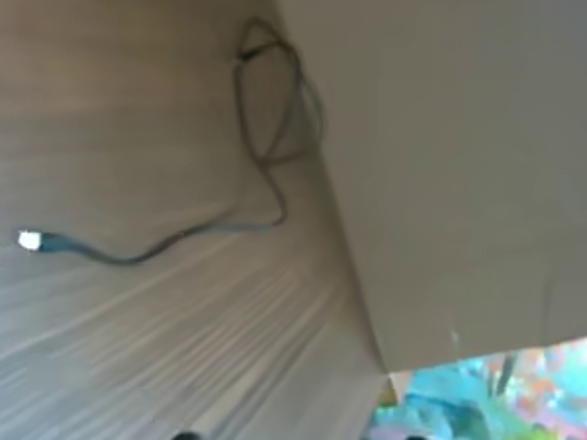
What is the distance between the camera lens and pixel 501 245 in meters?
0.78

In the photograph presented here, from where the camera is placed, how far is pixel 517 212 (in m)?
0.76

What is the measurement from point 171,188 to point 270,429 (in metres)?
0.22

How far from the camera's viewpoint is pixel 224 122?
59.3 centimetres

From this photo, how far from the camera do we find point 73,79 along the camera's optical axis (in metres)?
0.41

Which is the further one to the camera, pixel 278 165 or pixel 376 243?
pixel 376 243

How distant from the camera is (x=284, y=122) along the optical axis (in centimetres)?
73.6

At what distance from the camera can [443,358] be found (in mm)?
829

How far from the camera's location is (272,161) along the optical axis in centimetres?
67.9

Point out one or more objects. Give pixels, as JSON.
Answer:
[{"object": "separate cord", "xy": [137, 255]}]

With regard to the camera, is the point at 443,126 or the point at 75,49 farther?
the point at 443,126

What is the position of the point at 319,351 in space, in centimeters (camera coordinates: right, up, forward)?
(2.9, -13.9, 67.0)

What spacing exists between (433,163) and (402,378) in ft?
0.98

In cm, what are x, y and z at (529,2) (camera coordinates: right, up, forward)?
(26.8, 24.6, 71.9)

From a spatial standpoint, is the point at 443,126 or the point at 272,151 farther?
the point at 443,126

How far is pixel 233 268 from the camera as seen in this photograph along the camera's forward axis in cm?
54.2

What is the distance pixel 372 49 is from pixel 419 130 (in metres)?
0.11

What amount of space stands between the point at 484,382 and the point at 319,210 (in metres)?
1.44
